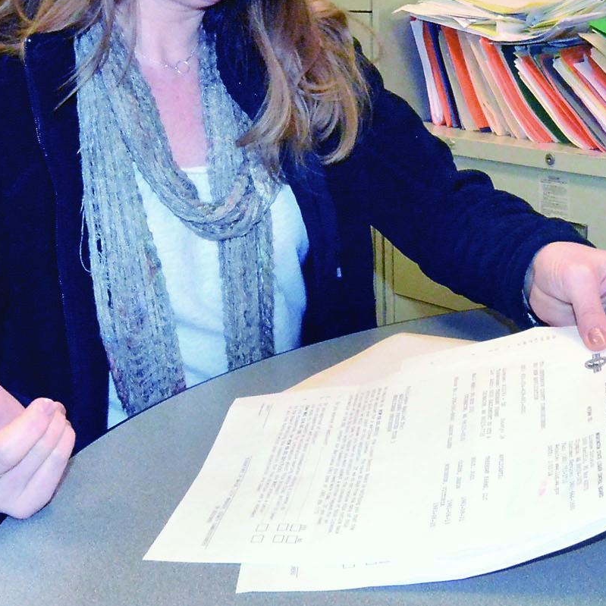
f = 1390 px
Q: What's the 3D distance the gray knit scarf located at 129,234 to the navy blue cardigan located at 33,249, in m?
A: My estimate is 0.09 m.
Q: Compute the depth of the navy blue cardigan in camera coordinates. Answer in m.
A: Close to 1.15 m.
Q: Pixel 575,186 or pixel 317,268: which one is farther away from the camera?
A: Farther: pixel 575,186
Q: Is pixel 95,329 nearer to the point the photo was taken from than pixel 394,36? Write 1 for yes and 0 for no.
A: 1
Q: Tell me the distance from the viewpoint to the woman. Answer in m.
A: Close to 1.24 m.
Q: How far is the woman located at 158,149 located from pixel 575,186, in m?
A: approx 0.70 m
Q: Along the viewing direction, how far away is the gray knit scarf, in m?
A: It's roughly 1.21 m from the lens.
